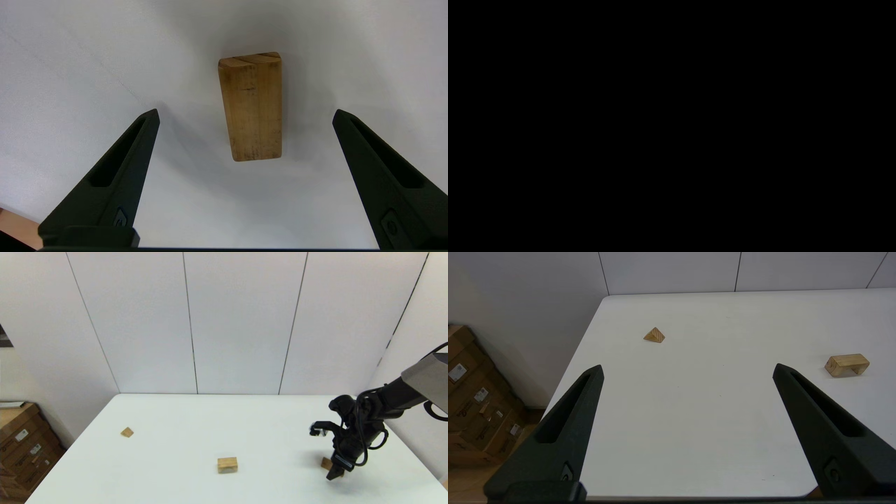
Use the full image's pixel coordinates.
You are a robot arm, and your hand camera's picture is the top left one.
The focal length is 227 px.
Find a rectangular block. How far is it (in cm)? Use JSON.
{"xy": [252, 104], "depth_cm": 11.2}
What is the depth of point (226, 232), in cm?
20.8
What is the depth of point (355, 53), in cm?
12.0
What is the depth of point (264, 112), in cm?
11.4
